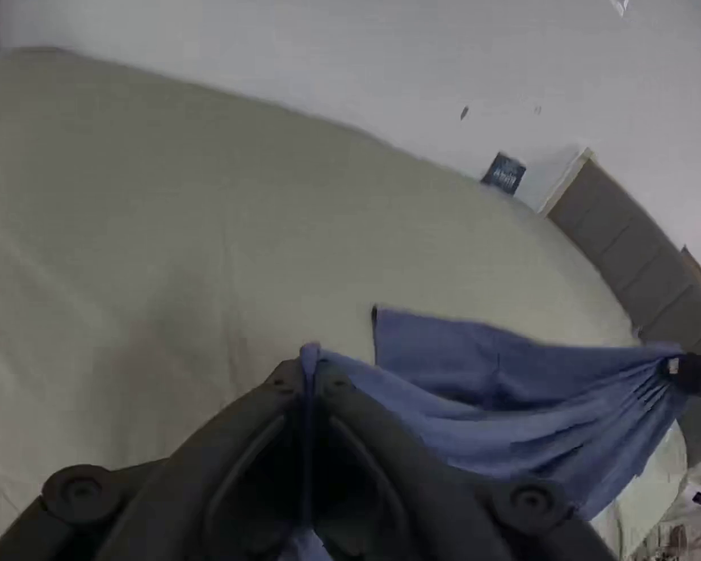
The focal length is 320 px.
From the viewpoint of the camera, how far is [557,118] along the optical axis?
38.26 inches

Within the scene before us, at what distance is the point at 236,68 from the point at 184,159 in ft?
1.557

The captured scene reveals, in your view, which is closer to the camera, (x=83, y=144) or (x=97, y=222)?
(x=97, y=222)

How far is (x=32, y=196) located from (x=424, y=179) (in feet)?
2.818

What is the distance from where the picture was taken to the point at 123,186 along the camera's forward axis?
1.151 ft

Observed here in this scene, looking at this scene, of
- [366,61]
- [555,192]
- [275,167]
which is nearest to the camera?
[275,167]

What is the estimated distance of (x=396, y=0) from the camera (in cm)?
63.8

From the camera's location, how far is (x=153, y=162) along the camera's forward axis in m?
0.411

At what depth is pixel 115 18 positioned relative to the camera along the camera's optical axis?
1.668 ft

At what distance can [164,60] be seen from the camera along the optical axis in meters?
0.647

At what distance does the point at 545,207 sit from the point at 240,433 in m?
1.483

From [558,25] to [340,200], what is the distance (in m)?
1.003

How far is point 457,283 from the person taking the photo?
1.824 ft

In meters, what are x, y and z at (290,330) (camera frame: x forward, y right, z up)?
(0.345, -0.064, -0.055)

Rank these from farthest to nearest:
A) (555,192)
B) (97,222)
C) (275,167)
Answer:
(555,192)
(275,167)
(97,222)

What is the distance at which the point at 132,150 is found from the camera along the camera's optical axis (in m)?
0.406

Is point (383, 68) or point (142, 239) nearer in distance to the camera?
point (142, 239)

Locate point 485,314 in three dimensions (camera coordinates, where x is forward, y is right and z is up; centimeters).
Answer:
(52.9, 23.1, -6.4)

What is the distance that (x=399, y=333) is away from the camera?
40.6 cm

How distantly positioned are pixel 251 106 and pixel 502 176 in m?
0.957

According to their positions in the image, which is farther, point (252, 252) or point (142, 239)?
point (252, 252)

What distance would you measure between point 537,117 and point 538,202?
422 millimetres

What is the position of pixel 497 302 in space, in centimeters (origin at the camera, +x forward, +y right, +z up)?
(57.1, 27.6, -4.7)
